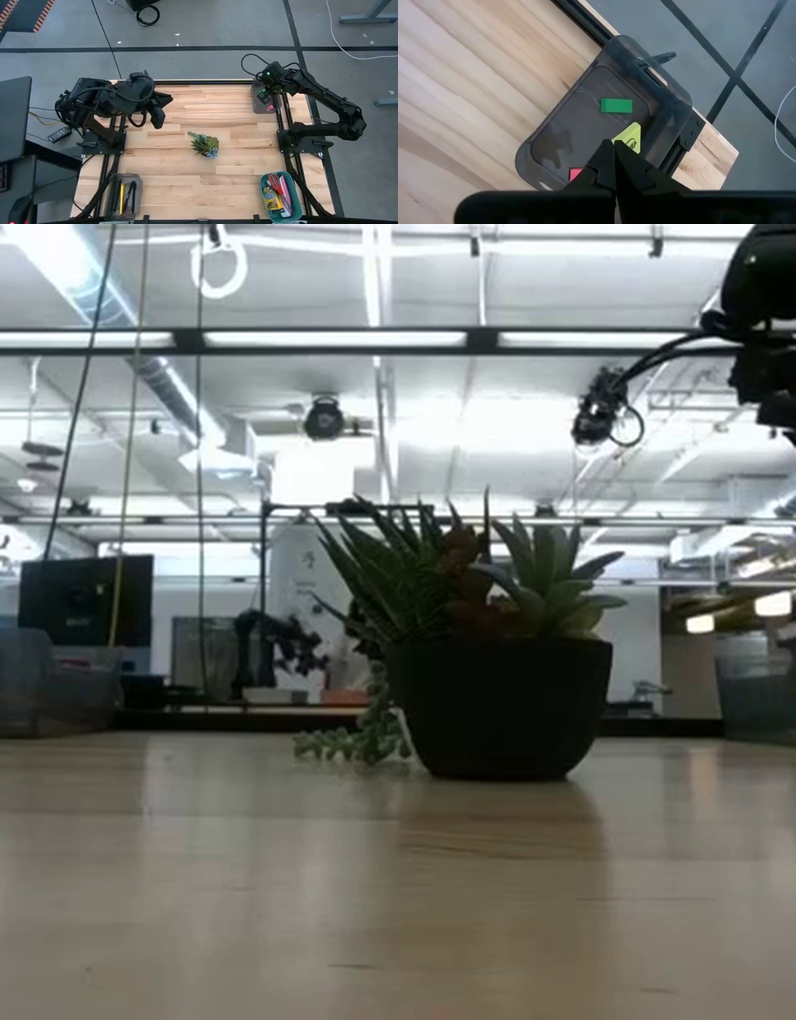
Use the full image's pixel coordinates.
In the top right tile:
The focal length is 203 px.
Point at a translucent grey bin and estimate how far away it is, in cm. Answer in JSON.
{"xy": [659, 106], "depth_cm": 31.5}
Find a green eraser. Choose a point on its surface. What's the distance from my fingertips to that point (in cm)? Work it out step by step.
Where the fingertips would meet: at (615, 148), depth ≈ 10.9 cm
Green eraser: at (616, 106), depth ≈ 30.7 cm
Ahead = object depth - fingertip depth = 30.7 - 10.9 = 19.8 cm
Right of the fingertips ≈ 2.2 cm
Down from the fingertips ≈ -2.9 cm
Total distance = sqrt(ahead^2 + right^2 + down^2) = sqrt(19.8^2 + 2.2^2 + (-2.9)^2) = 20.1 cm
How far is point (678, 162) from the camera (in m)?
0.31
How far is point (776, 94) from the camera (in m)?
1.66
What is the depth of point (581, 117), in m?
0.29
